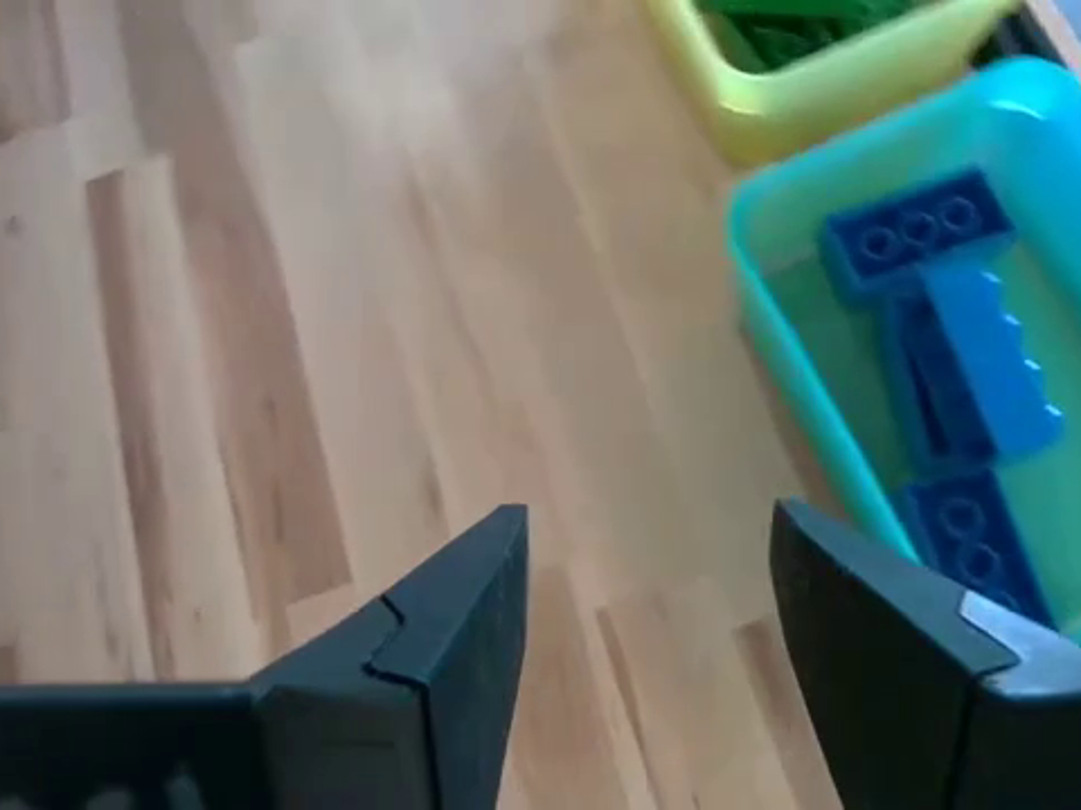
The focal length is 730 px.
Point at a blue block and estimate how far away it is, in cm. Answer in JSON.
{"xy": [942, 221], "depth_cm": 27.9}
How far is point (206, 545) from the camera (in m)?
0.30
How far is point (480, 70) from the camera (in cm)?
35.2
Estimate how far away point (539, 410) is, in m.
0.30
